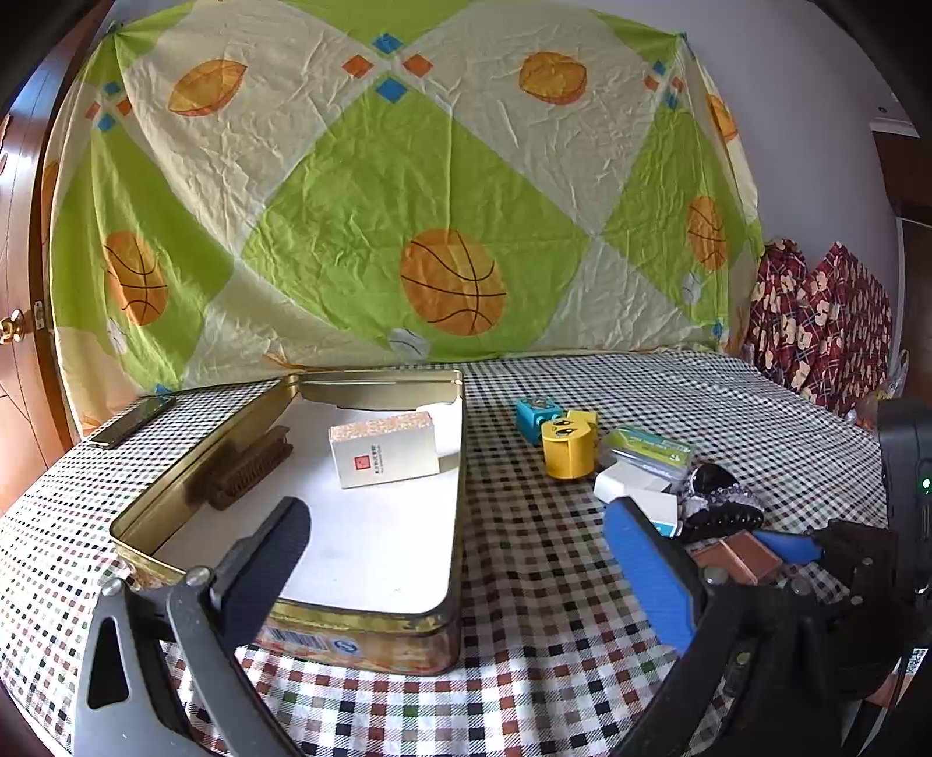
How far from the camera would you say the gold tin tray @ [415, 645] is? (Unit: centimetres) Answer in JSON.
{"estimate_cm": 10.9}
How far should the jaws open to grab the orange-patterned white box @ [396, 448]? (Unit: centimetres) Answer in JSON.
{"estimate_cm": 4.8}
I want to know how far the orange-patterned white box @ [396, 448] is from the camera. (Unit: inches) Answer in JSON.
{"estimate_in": 10.0}
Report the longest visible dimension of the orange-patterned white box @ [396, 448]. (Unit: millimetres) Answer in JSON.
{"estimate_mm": 75}
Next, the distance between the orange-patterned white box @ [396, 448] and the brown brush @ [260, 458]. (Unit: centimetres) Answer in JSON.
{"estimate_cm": 11.4}
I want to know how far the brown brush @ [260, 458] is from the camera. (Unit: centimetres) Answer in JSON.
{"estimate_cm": 25.3}
